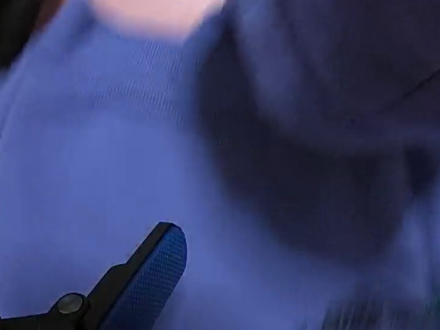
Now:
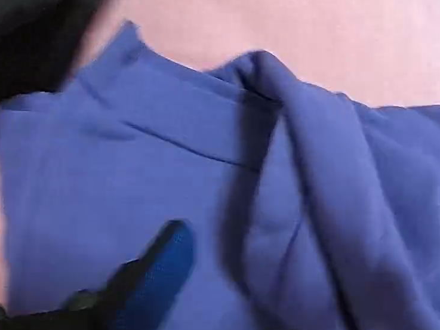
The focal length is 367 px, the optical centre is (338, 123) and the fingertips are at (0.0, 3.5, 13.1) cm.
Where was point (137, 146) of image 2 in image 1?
[110, 123]
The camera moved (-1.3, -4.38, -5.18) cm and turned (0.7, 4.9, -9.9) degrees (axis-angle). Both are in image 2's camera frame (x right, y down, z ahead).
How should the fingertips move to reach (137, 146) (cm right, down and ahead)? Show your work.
Same point in image 1: (110, 123)
Lens distortion: too large to triangulate
Depth ≈ 22.0 cm
Right of the camera ≈ -13.5 cm
Down from the camera ≈ 1.5 cm
From the fingertips = (right, down, depth) − fingertips = (-13.5, 1.5, 22.0) − (0.0, 3.5, 13.1) = (-13.5, -2.0, 8.9) cm
Would the fingertips close on that exact spot? no
